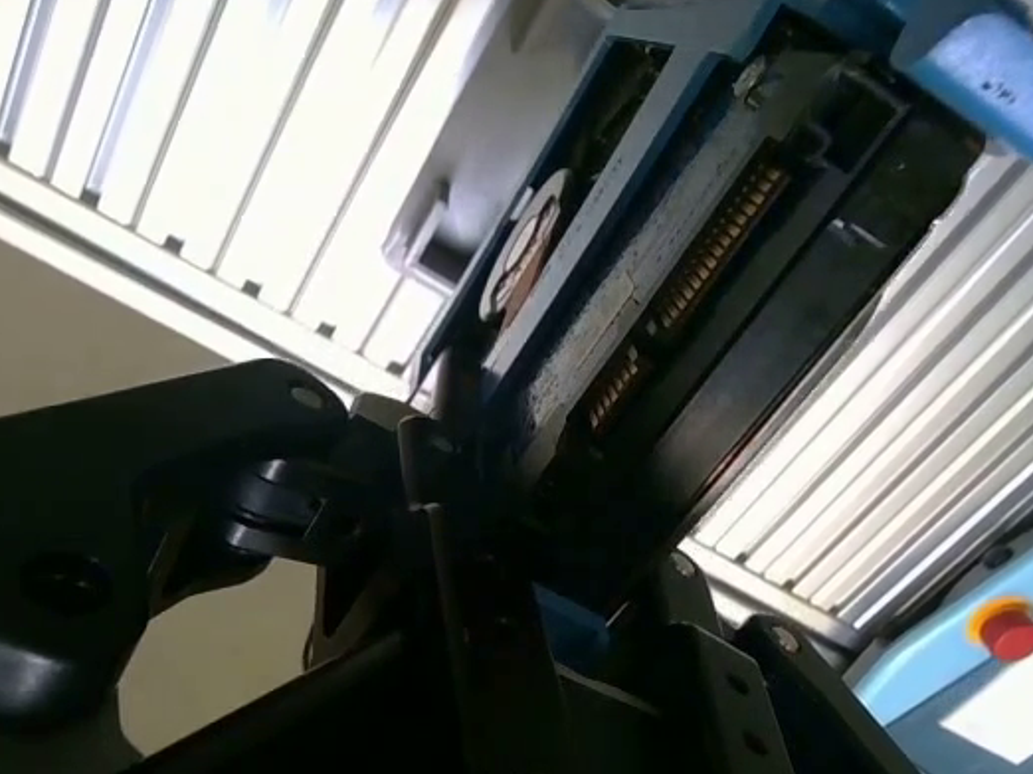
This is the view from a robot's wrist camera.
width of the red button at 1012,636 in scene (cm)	2.9
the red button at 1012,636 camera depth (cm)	43.3
